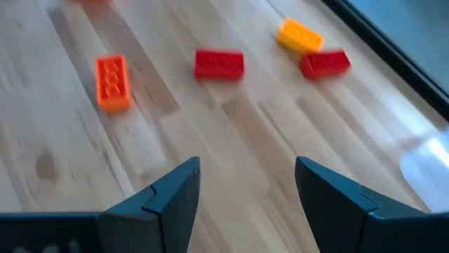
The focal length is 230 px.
If the red block at (219, 64) drifted to the right in the image and the small orange block at (113, 85) didn't move, would the two get closer horizontally?
A) no
B) yes
Answer: A) no
Turn this photo 90° to the right: does the small orange block at (113, 85) end up below or above the red block at (219, 64)?
A) above
B) below
Answer: A) above
